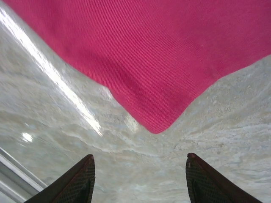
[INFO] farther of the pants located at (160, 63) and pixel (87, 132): pixel (87, 132)
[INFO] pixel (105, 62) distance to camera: 0.16 metres
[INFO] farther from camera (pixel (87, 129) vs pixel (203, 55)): pixel (87, 129)
